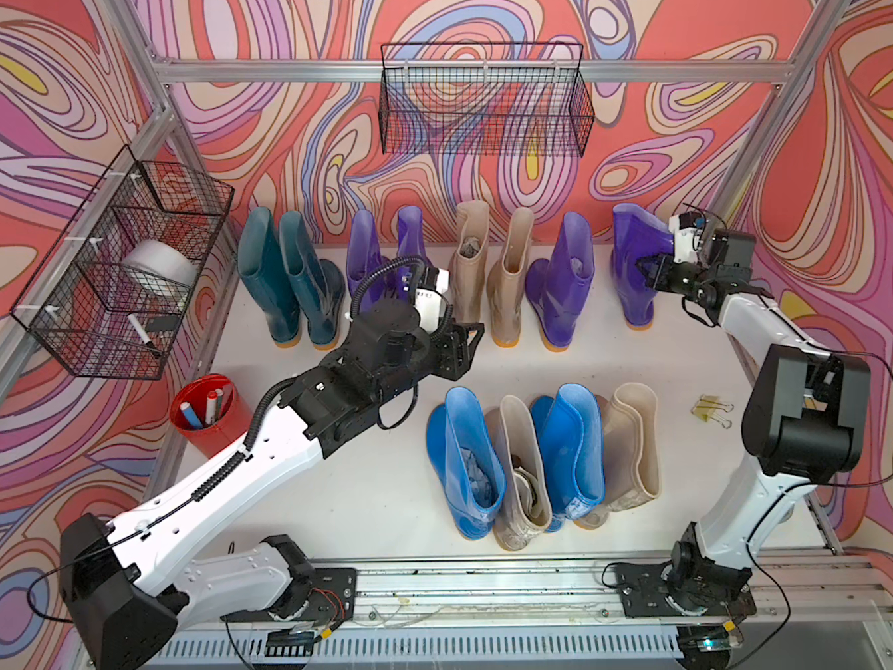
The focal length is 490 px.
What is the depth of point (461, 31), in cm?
88.7
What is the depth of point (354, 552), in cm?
78.5
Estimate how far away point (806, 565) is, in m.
0.79
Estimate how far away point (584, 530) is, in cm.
80.7
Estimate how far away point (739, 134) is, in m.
1.04
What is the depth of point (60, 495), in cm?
70.4
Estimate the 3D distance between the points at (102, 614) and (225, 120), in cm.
88.4
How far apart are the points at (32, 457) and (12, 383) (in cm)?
13.8
